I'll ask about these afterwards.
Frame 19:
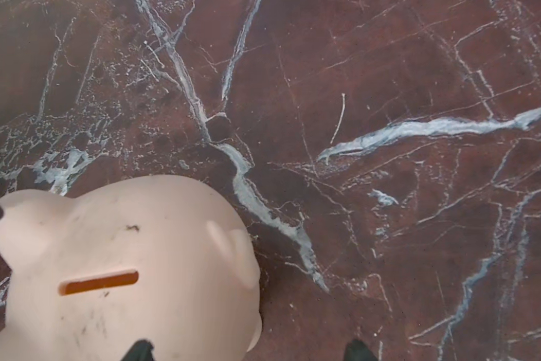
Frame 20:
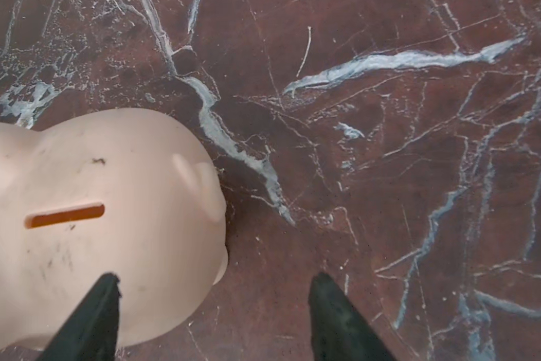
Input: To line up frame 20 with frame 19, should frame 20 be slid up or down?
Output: down
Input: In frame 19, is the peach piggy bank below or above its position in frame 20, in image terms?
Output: below
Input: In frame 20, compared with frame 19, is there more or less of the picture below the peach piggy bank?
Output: more
